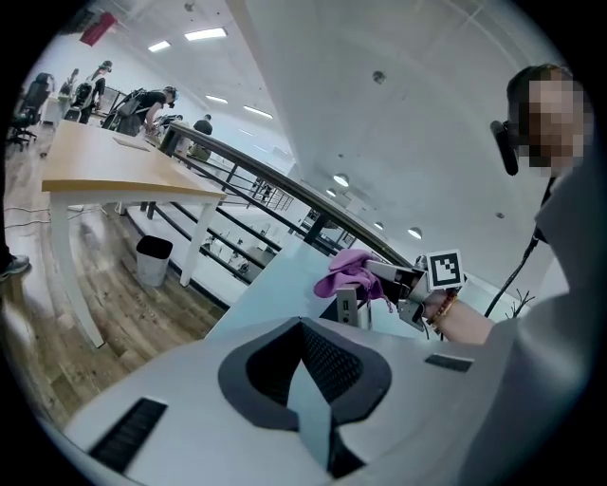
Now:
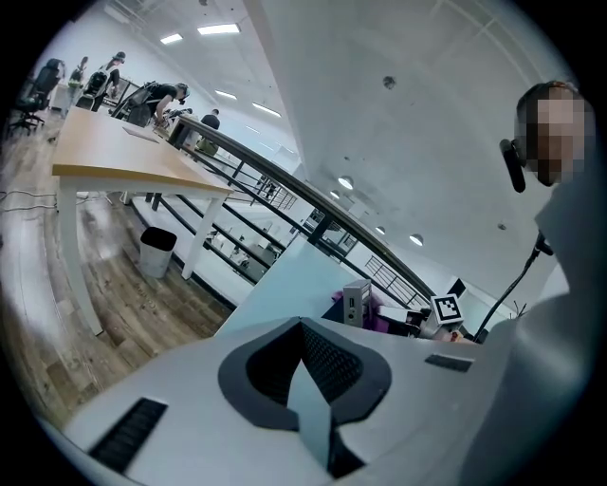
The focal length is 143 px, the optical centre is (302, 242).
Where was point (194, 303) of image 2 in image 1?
[194, 310]
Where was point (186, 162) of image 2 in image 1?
[178, 169]
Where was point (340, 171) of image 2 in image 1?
[335, 169]
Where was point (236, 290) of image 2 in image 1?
[235, 295]
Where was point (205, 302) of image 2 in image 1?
[205, 308]
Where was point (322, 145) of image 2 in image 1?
[316, 144]
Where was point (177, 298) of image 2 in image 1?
[177, 306]
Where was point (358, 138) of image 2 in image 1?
[351, 135]
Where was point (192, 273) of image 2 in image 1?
[190, 280]
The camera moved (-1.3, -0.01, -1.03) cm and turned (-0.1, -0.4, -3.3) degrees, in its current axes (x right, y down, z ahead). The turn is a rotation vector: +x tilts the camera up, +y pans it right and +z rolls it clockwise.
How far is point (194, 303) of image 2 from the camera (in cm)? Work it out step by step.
Match in image 1: (194, 310)
Lens distortion: too large to triangulate
Depth by eye: about 80.2 cm
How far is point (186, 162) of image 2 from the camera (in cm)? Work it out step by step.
Match in image 1: (178, 169)
Lens distortion: too large to triangulate
Depth by eye: about 61.3 cm
